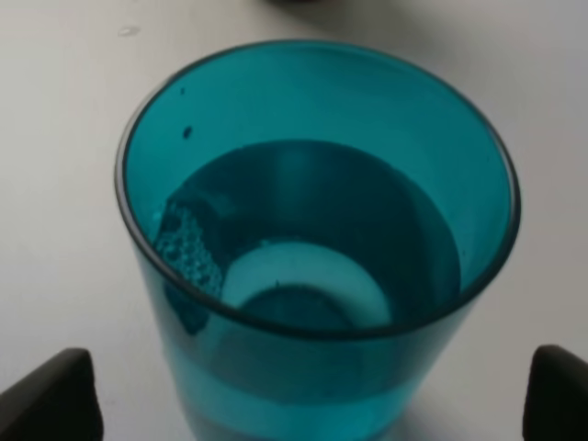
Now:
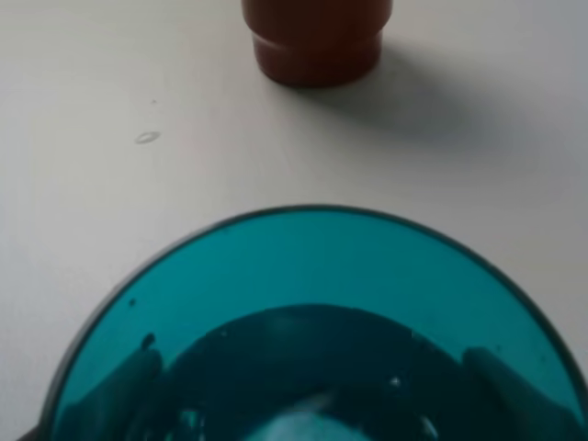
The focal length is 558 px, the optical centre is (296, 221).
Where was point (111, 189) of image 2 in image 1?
[94, 74]
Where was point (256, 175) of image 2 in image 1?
hidden
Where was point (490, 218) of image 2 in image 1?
hidden
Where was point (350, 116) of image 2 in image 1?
[319, 28]
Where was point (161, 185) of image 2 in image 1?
[142, 74]
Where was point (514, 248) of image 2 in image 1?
hidden
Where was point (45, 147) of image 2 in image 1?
[27, 32]
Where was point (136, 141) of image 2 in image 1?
[116, 33]
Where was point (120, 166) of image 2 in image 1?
[102, 54]
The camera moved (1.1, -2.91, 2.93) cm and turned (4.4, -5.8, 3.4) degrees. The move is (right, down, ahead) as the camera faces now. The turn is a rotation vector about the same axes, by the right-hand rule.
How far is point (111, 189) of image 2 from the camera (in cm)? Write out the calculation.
Match in image 1: (94, 74)
Lens distortion: small
Corrected for the turn = (94, 74) rotated by (-4.4, 5.8, -3.4) degrees = (152, 133)
Shift in y = 133 - 189 = -56 px
Pixels from centre = 133 - 221 = -88 px
Depth = (focal length · move down - pixels from centre · move ahead) / shift = (558 · (-2.91) - (-88) · 2.93) / (-56) = (-1623.78 - (-257.84)) / (-56) = -1365.94 / (-56) = 24.4 cm
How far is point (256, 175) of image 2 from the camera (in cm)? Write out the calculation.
Match in image 1: hidden, so can't triangulate
Estimated depth ≈ 25.0 cm
